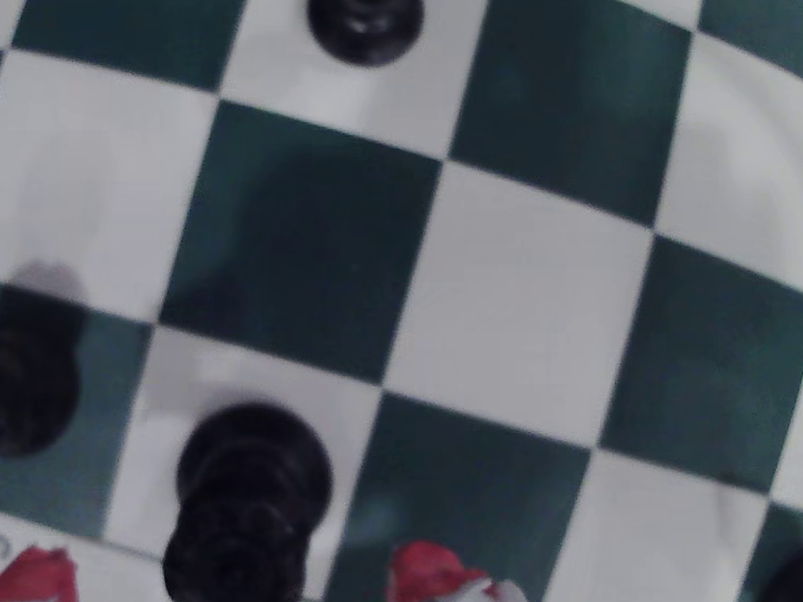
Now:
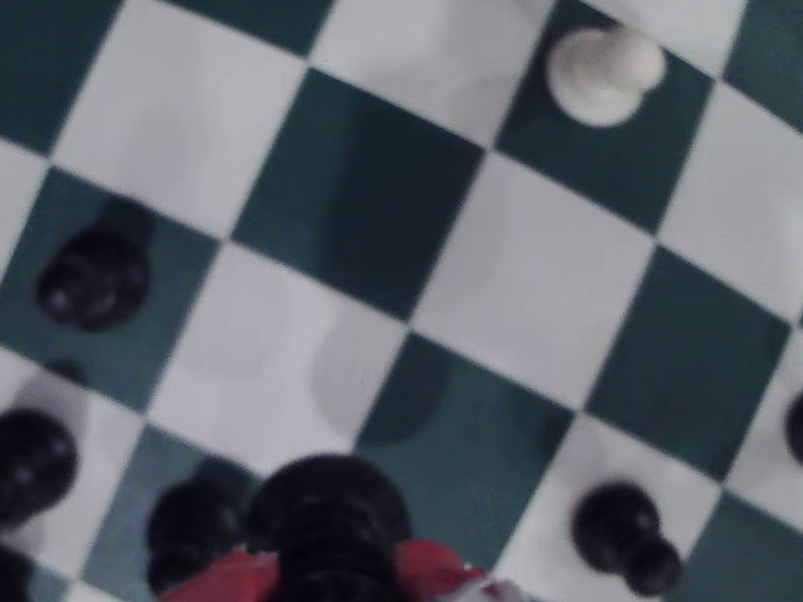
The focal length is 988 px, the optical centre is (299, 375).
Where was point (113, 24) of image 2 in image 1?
out of view
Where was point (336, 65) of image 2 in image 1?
out of view
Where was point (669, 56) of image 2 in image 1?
out of view
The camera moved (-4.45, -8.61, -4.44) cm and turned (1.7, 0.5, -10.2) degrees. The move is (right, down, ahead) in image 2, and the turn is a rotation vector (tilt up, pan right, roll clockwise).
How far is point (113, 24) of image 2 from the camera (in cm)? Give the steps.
Match in image 1: out of view, so can't triangulate
Depth by eye ≈ 18.7 cm
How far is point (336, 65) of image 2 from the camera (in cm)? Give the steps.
Match in image 1: out of view, so can't triangulate
Depth by eye ≈ 18.7 cm
